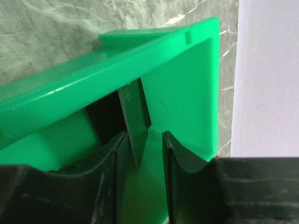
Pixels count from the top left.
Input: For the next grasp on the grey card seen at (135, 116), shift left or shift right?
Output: Going by the photo, left.
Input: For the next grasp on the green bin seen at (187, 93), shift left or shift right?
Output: Going by the photo, right.
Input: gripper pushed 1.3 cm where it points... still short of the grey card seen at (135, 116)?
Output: Yes.
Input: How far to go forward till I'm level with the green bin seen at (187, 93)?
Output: Roughly 0.021 m.
